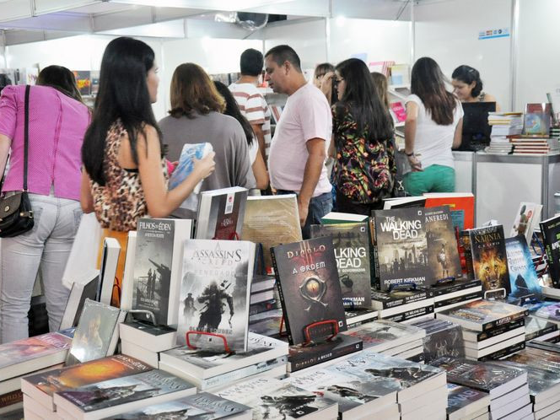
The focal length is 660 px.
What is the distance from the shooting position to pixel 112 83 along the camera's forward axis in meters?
2.12

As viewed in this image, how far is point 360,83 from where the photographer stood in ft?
12.1

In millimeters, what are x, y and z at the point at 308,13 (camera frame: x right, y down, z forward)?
(265, -1853, 6259)

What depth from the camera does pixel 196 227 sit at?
180 cm

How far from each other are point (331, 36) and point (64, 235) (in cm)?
573

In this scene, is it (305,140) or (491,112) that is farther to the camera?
(491,112)

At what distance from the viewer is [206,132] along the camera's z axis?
282cm

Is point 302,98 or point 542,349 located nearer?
point 542,349

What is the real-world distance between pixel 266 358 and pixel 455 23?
6.51 meters

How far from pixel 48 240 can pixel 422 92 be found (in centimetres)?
273

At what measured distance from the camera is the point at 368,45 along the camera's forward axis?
305 inches

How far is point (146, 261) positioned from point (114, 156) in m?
0.63

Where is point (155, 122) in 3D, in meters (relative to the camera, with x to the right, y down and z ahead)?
(-0.40, -0.28, 2.12)

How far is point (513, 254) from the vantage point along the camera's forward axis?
2328mm

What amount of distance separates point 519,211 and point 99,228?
1648 mm

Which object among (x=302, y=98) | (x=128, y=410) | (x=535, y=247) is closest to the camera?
(x=128, y=410)

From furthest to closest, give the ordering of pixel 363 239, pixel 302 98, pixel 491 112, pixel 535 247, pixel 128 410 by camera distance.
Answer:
1. pixel 491 112
2. pixel 302 98
3. pixel 535 247
4. pixel 363 239
5. pixel 128 410

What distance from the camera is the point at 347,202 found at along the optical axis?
3812 mm

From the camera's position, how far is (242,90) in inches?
164

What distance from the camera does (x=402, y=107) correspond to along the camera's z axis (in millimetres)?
6971

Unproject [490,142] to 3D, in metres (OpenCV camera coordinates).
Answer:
(1.65, -0.53, 5.25)

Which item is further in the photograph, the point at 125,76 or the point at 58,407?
the point at 125,76

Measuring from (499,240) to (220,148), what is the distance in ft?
3.97
